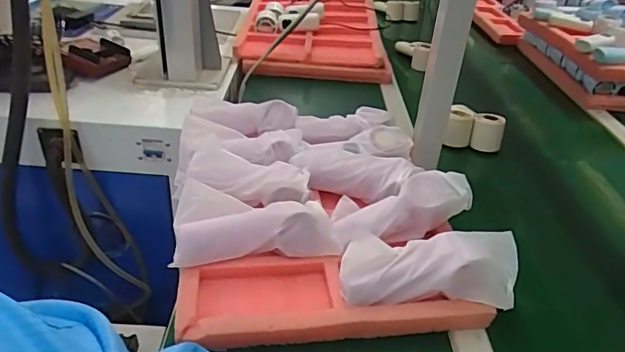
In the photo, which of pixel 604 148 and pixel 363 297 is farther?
pixel 604 148

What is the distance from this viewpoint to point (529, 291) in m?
0.77

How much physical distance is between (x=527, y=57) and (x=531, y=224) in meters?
0.74

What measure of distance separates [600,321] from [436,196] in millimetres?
353

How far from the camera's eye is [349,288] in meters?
0.50

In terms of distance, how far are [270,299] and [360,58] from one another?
699 mm

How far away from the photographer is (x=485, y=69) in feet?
4.57

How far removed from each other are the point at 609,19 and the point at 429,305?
39.56 inches

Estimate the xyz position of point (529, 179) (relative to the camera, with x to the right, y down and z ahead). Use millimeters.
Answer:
(358, 5, 800)

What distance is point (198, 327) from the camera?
0.47m

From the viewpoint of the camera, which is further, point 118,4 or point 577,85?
point 118,4

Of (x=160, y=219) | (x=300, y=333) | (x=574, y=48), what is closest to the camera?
(x=300, y=333)

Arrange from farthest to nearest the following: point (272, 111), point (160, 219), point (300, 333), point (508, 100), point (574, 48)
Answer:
point (508, 100) → point (574, 48) → point (160, 219) → point (272, 111) → point (300, 333)

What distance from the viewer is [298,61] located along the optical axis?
107.5cm

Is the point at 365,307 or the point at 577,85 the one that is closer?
the point at 365,307

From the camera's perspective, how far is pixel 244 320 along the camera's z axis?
1.581ft

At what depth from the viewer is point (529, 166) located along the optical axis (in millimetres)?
814

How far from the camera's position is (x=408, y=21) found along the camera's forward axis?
5.143 ft

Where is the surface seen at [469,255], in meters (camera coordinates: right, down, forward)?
(0.166, 0.084, 0.513)

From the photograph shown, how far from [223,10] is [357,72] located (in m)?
0.57

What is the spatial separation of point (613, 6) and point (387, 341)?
114.1 centimetres

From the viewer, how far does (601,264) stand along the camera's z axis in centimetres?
72.3

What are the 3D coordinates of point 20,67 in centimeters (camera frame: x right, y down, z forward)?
(-47.2, -17.5, 78.1)
